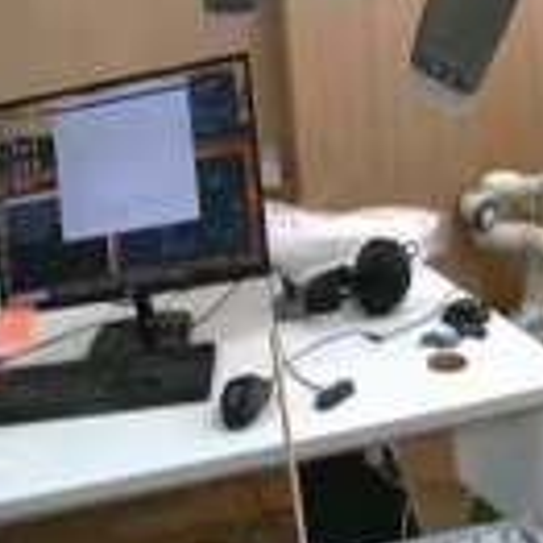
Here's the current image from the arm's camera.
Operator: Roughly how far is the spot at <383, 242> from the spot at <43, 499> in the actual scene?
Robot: They're about 27 inches apart.
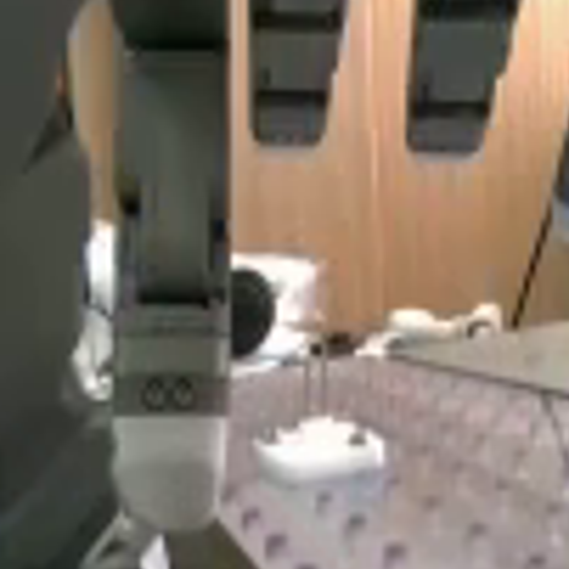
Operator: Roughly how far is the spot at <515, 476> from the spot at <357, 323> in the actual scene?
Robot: They're about 106 inches apart.
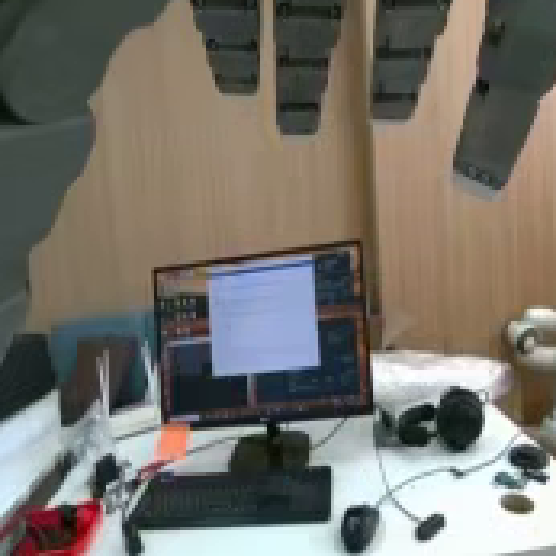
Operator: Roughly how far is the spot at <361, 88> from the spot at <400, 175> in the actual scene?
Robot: They're about 20 inches apart.
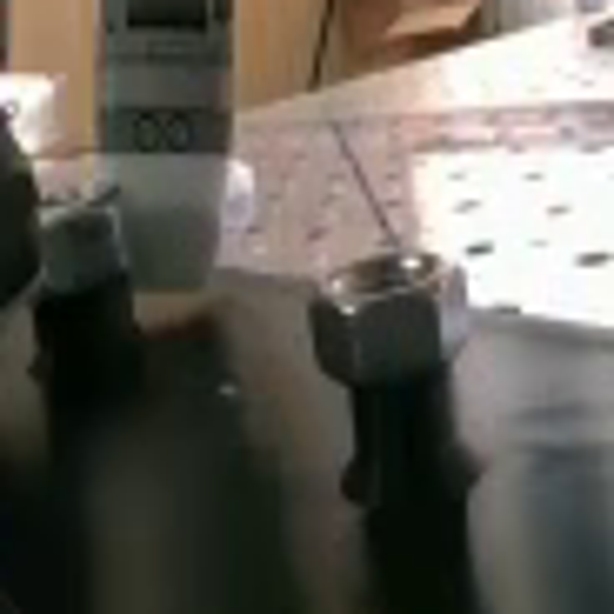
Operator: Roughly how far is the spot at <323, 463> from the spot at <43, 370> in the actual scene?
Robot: They're about 2 inches apart.
